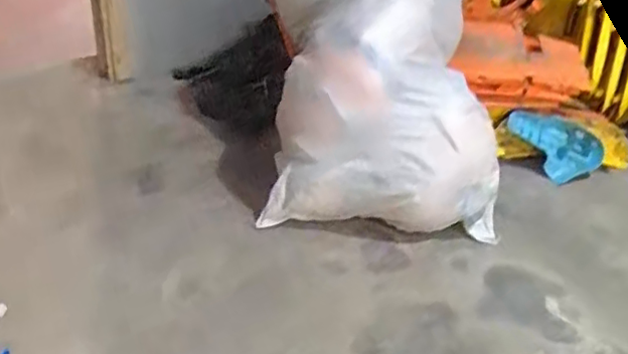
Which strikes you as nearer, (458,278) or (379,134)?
(379,134)

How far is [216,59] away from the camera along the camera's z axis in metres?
1.720

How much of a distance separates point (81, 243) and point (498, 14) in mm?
1184

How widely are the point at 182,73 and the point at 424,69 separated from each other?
3.014 feet

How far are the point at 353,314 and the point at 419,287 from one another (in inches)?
6.53

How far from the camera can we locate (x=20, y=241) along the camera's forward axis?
1.388m

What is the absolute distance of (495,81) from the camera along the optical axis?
1482 mm

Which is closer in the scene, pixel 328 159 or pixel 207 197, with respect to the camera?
pixel 328 159

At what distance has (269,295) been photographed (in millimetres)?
1242

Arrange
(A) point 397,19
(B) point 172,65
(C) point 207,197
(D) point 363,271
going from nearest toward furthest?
1. (A) point 397,19
2. (D) point 363,271
3. (C) point 207,197
4. (B) point 172,65

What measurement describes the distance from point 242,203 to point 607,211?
86.1cm

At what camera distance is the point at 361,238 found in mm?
1357

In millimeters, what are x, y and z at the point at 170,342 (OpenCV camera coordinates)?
(-259, 299, 1130)

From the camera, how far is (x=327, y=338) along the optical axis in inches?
45.10

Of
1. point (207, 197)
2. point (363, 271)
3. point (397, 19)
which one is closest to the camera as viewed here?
point (397, 19)

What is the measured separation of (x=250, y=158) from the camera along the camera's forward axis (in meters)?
1.489

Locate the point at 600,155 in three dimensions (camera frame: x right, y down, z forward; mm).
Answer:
(746, -56, 1631)

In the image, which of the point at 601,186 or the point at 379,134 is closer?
the point at 379,134

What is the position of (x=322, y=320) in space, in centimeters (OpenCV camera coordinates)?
(1.6, 27.1, 118.4)

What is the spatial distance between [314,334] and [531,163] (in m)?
0.802

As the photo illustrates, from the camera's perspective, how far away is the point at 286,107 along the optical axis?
4.195 ft

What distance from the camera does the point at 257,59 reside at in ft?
5.442

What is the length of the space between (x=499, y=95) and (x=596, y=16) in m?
0.369
